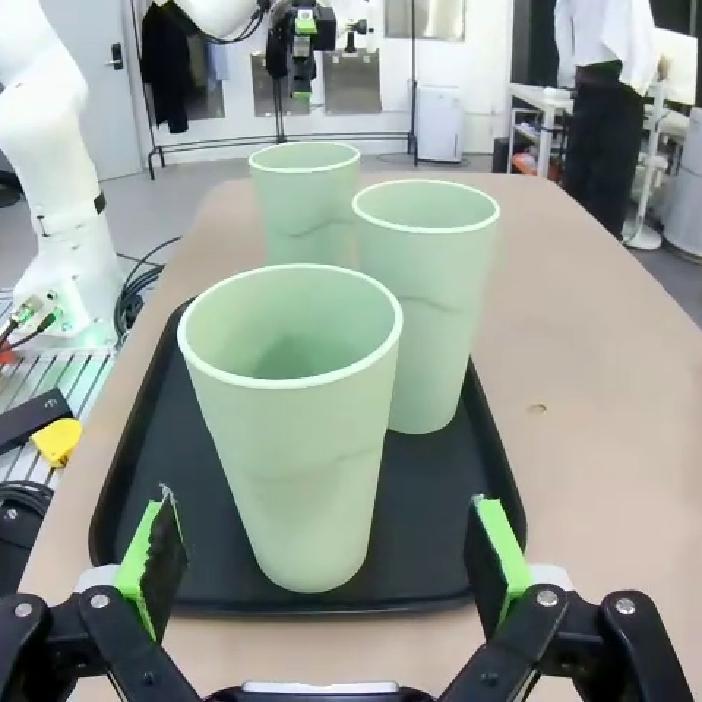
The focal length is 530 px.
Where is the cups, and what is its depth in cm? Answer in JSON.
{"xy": [294, 424], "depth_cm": 18.3}
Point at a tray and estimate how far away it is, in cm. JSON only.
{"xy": [138, 484], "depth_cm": 33.7}
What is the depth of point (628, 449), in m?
0.34
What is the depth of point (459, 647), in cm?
24.6
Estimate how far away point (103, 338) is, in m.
0.72
